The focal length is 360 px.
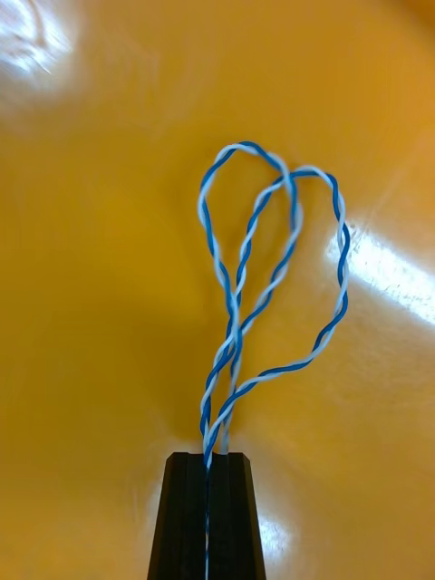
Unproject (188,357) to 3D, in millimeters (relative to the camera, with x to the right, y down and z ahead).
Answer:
(-6, 20, 107)

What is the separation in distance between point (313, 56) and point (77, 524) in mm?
160

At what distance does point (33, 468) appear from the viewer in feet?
0.378

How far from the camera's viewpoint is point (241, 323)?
10.4 cm

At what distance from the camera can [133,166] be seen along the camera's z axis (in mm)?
92

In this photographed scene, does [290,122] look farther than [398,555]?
No

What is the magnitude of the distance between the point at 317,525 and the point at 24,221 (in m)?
0.139

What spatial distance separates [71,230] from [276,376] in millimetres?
73

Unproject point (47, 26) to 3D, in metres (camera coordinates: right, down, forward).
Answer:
(-0.038, -0.062, 0.083)

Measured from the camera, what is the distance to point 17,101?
3.42 inches

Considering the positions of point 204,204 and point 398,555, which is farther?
point 398,555

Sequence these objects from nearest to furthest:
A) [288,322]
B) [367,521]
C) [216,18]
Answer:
[216,18] → [288,322] → [367,521]

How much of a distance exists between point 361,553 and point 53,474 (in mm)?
115

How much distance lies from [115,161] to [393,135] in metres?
0.072

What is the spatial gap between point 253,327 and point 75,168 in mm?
65

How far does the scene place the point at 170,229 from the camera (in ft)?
0.317

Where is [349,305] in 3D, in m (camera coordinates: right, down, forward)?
(0.041, 0.005, 0.104)

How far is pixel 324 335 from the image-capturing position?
10.6cm

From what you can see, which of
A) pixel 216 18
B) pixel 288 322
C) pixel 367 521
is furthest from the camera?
pixel 367 521

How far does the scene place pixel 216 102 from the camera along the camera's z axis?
0.291 feet

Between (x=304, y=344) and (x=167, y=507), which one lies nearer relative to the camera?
(x=167, y=507)

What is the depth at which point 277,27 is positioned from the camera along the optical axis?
3.34 inches

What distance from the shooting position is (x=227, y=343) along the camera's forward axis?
0.347 feet
